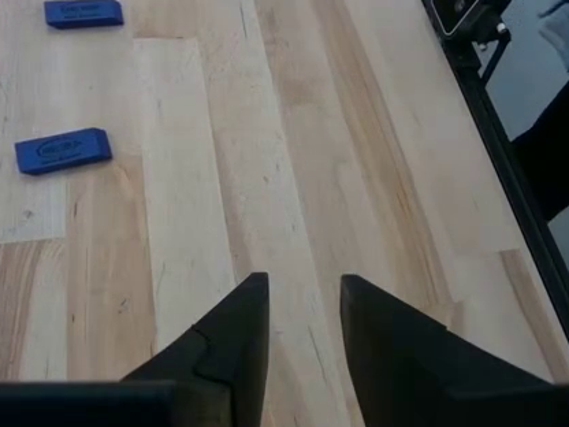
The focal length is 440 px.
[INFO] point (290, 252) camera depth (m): 0.252
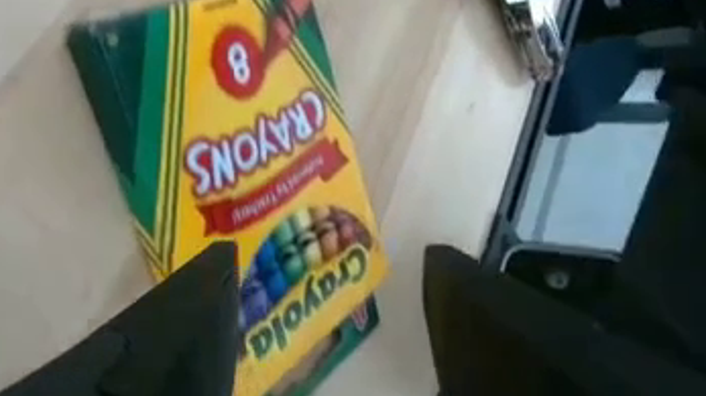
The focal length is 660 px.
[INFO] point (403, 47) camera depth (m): 0.239
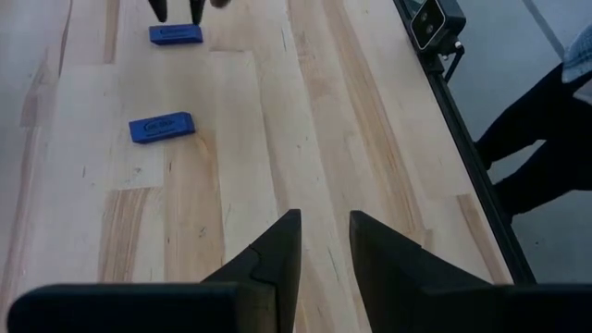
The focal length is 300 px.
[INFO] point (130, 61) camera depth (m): 0.277
